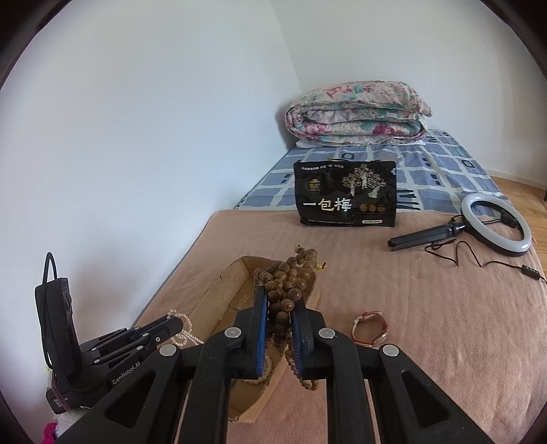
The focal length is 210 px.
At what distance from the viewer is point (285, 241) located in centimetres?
50.1

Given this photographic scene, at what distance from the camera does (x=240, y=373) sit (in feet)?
0.211

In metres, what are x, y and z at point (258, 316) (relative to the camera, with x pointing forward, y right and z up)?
(0.089, -0.007, -0.035)

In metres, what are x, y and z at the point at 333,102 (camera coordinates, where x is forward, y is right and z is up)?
(0.819, 0.274, 0.633)

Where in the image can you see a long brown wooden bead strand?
[289, 276]

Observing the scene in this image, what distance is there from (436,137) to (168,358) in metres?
1.423

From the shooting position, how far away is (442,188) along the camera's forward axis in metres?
0.516

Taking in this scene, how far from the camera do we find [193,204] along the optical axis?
596 millimetres

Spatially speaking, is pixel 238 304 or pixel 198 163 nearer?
pixel 238 304

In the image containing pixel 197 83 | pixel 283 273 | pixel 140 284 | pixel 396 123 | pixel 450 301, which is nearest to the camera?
pixel 283 273

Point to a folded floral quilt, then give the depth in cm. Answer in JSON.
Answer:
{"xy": [355, 112], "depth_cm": 83.3}

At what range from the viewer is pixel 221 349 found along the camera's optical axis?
0.068 m

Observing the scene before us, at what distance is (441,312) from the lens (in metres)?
0.254

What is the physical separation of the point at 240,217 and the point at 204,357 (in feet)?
1.884

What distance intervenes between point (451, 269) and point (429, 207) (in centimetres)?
23.9

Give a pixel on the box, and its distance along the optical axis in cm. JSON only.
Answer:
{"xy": [236, 269], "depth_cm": 40.6}

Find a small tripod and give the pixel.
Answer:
(492,222)

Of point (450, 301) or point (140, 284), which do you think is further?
point (140, 284)

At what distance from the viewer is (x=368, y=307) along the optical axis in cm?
31.6

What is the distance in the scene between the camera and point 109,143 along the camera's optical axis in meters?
0.333

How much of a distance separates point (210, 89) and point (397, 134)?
2.808ft
